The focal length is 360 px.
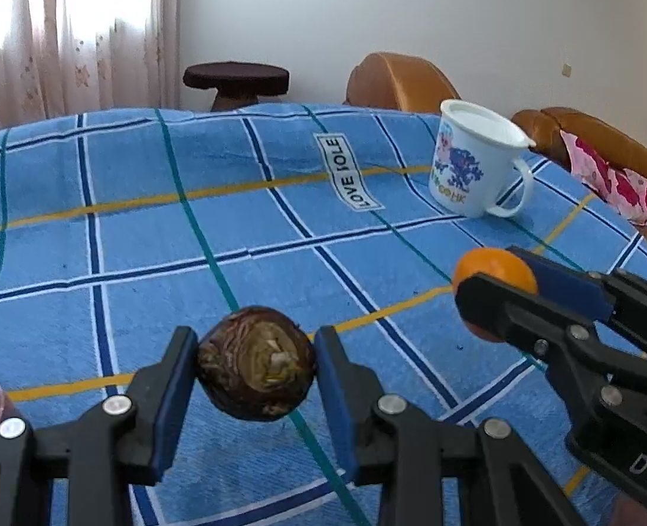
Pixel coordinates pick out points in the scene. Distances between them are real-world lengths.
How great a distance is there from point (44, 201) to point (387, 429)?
11.53 inches

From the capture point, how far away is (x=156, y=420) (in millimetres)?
70

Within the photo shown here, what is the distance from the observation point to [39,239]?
20.6 cm

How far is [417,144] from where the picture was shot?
15.65 inches

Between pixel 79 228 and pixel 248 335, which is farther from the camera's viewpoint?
pixel 79 228

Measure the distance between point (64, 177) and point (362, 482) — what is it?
29.8 cm

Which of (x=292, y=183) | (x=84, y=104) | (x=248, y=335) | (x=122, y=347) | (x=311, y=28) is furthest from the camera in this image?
(x=311, y=28)

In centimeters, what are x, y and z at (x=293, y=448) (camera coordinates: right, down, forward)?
(-1.0, 8.3, 14.5)

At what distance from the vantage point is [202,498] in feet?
0.383

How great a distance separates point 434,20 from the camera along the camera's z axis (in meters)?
1.922

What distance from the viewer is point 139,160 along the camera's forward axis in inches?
10.35

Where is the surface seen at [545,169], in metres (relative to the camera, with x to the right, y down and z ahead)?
(0.287, -0.109, 0.382)

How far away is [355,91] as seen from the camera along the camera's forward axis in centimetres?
175.8

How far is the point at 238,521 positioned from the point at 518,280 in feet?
0.462

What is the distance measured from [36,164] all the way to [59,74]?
124.0 cm

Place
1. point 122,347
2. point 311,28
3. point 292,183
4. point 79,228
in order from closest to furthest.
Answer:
point 122,347 → point 79,228 → point 292,183 → point 311,28

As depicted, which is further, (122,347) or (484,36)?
(484,36)

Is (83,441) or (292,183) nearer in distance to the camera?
(83,441)

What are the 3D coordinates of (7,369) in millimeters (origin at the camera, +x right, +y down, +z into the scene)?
(-161, 60, 129)

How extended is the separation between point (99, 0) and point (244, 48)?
1.098 metres

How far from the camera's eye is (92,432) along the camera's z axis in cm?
5.9

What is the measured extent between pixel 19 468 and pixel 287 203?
27.4 centimetres

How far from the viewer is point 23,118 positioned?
0.855m
